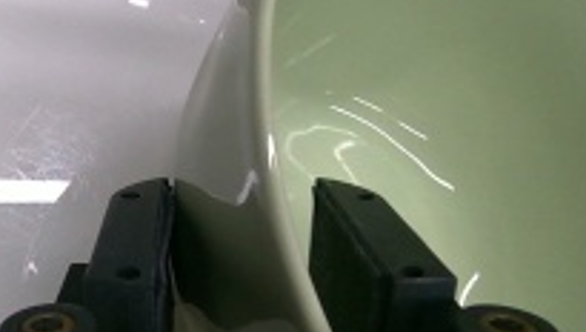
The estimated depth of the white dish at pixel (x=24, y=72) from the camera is 0.126 meters.
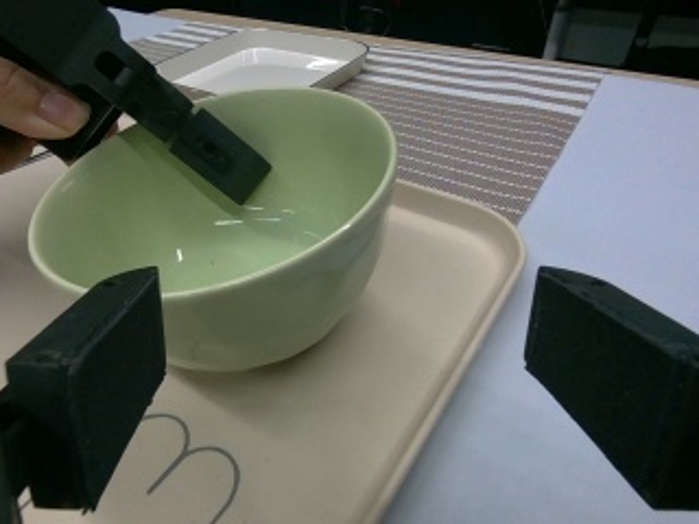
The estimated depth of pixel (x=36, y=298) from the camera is 0.201 meters.
